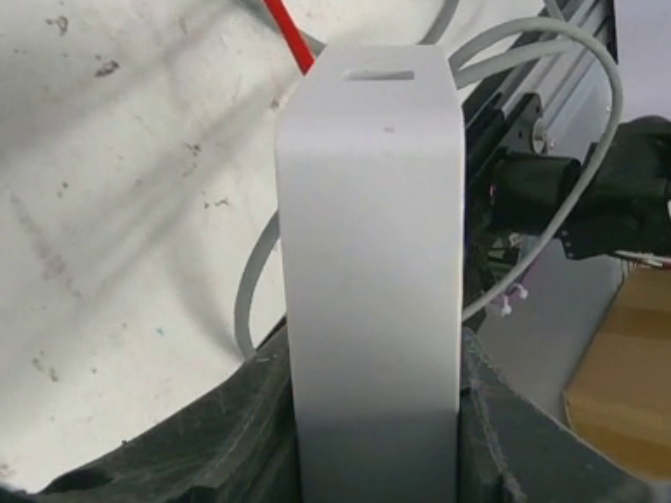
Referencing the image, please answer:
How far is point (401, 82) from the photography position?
0.106 metres

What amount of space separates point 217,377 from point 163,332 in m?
0.044

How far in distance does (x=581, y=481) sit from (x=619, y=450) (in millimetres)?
818

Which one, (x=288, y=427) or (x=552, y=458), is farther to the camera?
(x=288, y=427)

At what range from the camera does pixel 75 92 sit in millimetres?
283

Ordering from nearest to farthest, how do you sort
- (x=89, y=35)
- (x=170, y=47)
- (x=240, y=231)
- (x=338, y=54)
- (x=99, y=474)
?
(x=99, y=474) < (x=338, y=54) < (x=89, y=35) < (x=170, y=47) < (x=240, y=231)

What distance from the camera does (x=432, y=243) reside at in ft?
0.298

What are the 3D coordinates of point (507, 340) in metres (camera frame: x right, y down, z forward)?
(0.155, 0.080, 0.662)

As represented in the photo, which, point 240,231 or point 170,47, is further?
point 240,231

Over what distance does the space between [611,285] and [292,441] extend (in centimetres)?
88.6

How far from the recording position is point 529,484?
7.1 centimetres

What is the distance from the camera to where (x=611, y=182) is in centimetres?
47.7

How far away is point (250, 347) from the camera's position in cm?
37.9

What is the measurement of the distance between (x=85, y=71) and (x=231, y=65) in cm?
7.6

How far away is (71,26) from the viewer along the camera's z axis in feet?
0.912

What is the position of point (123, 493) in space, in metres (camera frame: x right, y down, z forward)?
(-0.019, 0.021, 0.068)

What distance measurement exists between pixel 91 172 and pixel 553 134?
48.8 centimetres

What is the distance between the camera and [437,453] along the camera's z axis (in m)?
0.103

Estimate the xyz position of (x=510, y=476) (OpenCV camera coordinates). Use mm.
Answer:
(17, 22, 73)

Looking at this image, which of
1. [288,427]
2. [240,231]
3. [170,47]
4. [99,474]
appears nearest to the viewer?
[99,474]

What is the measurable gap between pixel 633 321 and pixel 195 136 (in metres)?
0.704

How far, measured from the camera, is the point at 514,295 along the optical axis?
64.7 centimetres

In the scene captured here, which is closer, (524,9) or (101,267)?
(101,267)
